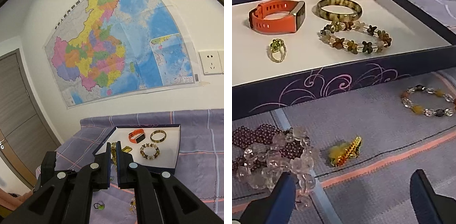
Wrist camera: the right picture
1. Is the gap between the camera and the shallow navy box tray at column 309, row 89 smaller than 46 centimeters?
Yes
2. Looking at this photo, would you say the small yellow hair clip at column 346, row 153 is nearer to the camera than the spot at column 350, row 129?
Yes
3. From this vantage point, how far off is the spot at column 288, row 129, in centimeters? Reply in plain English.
Relative to the camera, the spot at column 288, row 129 sits at a depth of 17.8 centimeters.
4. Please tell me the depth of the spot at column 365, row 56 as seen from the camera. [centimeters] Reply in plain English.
Along the camera's viewing axis, the spot at column 365, row 56 is 25.4 centimeters out.
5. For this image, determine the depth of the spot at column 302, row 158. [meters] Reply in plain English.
Along the camera's viewing axis, the spot at column 302, row 158 is 0.162 meters out.
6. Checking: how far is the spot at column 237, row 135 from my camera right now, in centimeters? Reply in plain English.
The depth of the spot at column 237, row 135 is 16.8 centimeters.
